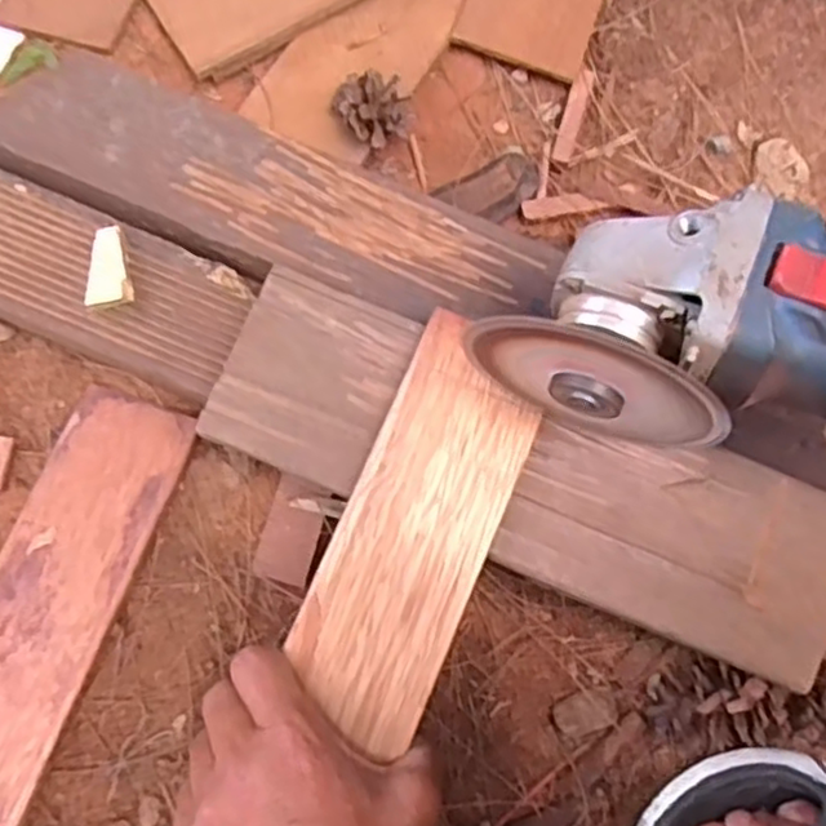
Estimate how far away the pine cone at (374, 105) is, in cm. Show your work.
Edge pixels: (373, 69), (373, 150)
Real span ≈ 4.5 cm
Span in pixels = 150 − 69 = 81 px
Focal length ≈ 820 px
Depth = focal length × real span / span in pixels = 820 × 4.5 / 81 = 45.6 cm
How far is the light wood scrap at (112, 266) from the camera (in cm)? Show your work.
Edge pixels: (99, 228), (110, 306)
Real span ≈ 3.9 cm
Span in pixels = √((110 − 99)² + (306 − 228)²) = 79 px
Depth = focal length × real span / span in pixels = 820 × 3.9 / 79 = 40.5 cm
